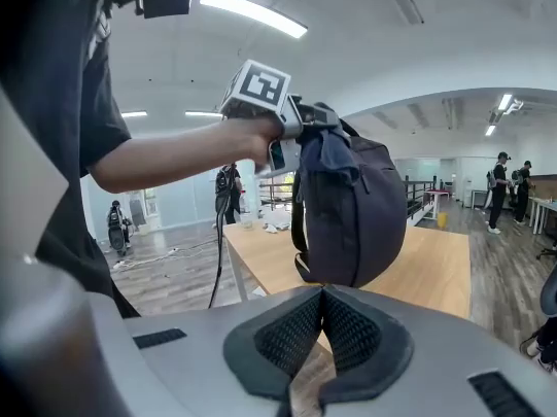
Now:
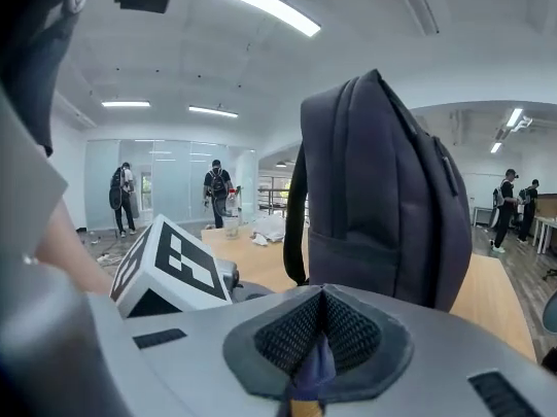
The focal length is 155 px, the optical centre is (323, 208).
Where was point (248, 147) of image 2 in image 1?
hidden
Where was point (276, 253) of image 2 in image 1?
[285, 240]
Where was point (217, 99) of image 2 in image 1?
[212, 102]
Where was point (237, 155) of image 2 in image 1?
hidden
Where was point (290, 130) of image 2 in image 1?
hidden
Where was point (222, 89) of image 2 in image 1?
[216, 91]
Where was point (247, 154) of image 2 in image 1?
hidden
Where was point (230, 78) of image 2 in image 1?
[222, 81]
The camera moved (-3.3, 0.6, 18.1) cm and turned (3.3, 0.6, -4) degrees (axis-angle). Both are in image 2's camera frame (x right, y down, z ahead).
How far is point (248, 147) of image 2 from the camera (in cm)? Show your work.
In image 1: hidden, so can't triangulate
Depth ~ 483.2 cm
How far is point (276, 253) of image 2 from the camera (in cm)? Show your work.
In image 1: (285, 240)
Lens distortion: small
Corrected for the turn = (285, 240) rotated by (-3.3, -0.6, 4) degrees = (280, 247)
Shift in y = 247 - 253 = -6 px, too small to triangulate
Depth ~ 53.8 cm
